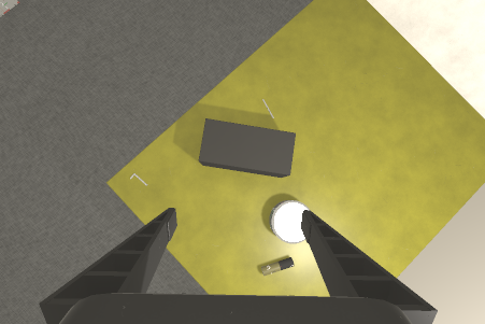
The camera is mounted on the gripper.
Figure out the three-component gripper-frame offset to the battery. Round it. Answer in a sentence.
=> In the tool frame, the battery is offset from the fingertips by 8 centimeters right, 25 centimeters down and 23 centimeters forward.
After going 11 centimeters forward, am I still short of the can?
=> yes
How much should the hand move in the plane normal to the approach direction to point right at the can? Round it. Answer in a sentence.
=> The lateral and vertical move bringing the gripper in line with the can is 9 centimeters right and 17 centimeters down.
Is the spot at <290, 85> left or right of the gripper, and by how much? Round it. Answer in a sentence.
=> The side offset from the fingertips to the spot at <290, 85> works out to 11 centimeters right.
Could you tell me how far to the left or right the spot at <276, 184> is from the fingers? Round it. Answer in a sentence.
=> The left/right gap between the gripper fingers and the spot at <276, 184> measures 8 centimeters right.
Relative to the claw's center line in the wrist camera, how far up or down is the spot at <290, 85>? Round it. Answer in a sentence.
=> To line the gripper up with the spot at <290, 85> in its own frame, it must move 8 centimeters up.
